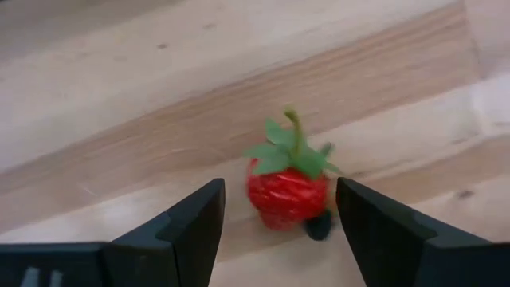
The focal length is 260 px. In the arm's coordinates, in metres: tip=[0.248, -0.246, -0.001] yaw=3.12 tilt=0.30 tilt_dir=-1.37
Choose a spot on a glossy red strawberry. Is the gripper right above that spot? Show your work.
Glossy red strawberry: pixel (288, 189)
Where the gripper would land: (284, 189)
Error right in the image ≈ 0.001 m
Error up in the image ≈ 0.005 m
Image right, in the arm's axes = (cos(yaw), sin(yaw)) = (cos(3.12), sin(3.12)) = (-1.000, 0.022)
Image up, in the arm's axes = (-sin(yaw), cos(yaw)) = (-0.022, -1.000)
Move = error right × image right + error up × image up = 0.001 × (-1.000, 0.022) + 0.005 × (-0.022, -1.000) = (-0.001, -0.005) m
New position = tip + move = (0.248, -0.246) + (-0.001, -0.005) = (0.247, -0.251) m
Distance to move = √((-0.001)² + (-0.005)²) = 0.005 m
Lined up (within 0.02 m)? 0.005 < 0.02, so yes
